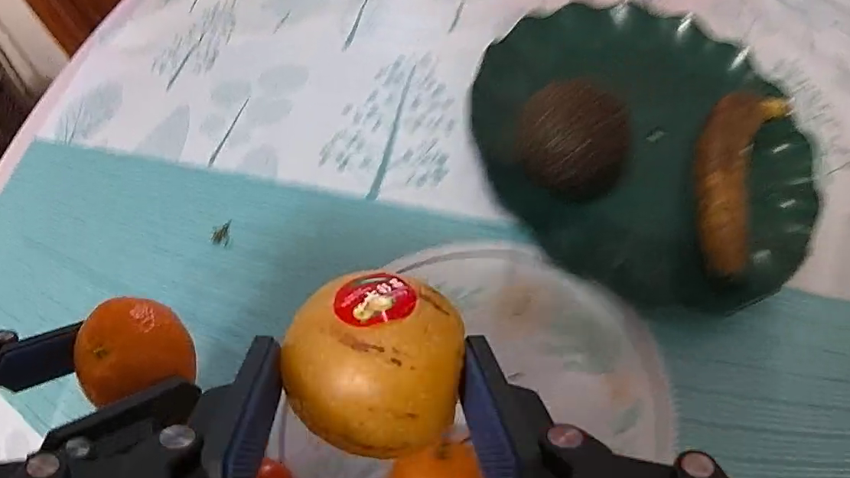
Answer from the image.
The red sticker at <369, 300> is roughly 0.020m across.
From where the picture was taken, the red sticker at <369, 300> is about 0.111m away.
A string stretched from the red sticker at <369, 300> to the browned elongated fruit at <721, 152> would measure 0.223m.
